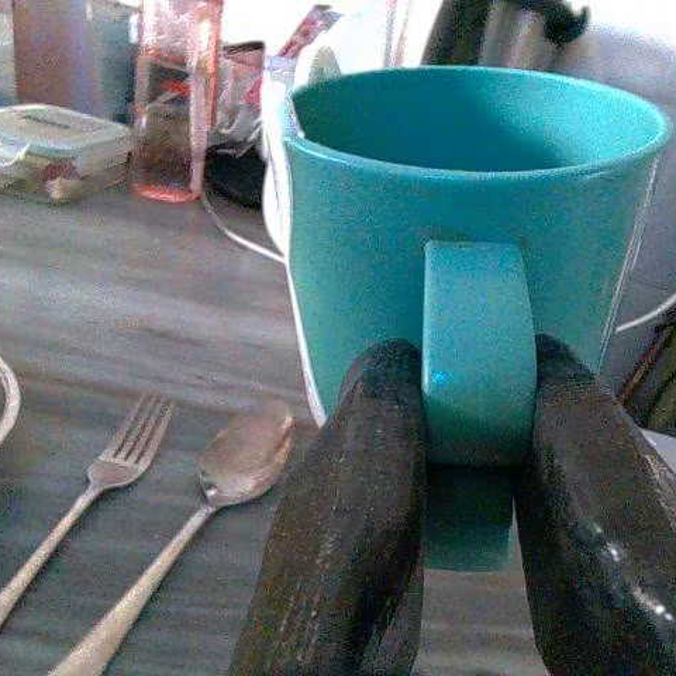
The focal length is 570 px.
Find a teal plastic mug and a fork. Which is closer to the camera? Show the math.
Teal plastic mug: pixel (462, 204), depth ≈ 8.7 cm
Fork: pixel (121, 464), depth ≈ 27.6 cm
Compare the depths: 8.7 < 27.6
Closer to the camera: teal plastic mug
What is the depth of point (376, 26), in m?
0.570
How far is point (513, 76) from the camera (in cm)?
14.9
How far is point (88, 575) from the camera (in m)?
0.225
